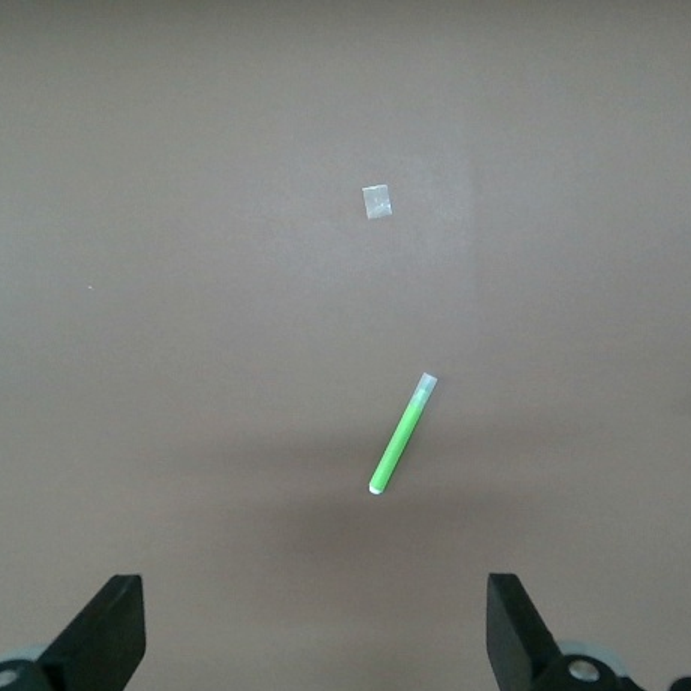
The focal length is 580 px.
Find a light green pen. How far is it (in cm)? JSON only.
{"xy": [403, 434], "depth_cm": 57.3}
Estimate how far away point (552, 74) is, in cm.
53.6
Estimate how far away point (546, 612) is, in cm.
59.4
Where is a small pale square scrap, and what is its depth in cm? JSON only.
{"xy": [379, 200], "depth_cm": 55.9}
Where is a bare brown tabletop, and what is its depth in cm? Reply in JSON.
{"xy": [93, 226], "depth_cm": 57.8}
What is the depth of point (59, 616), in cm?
62.9
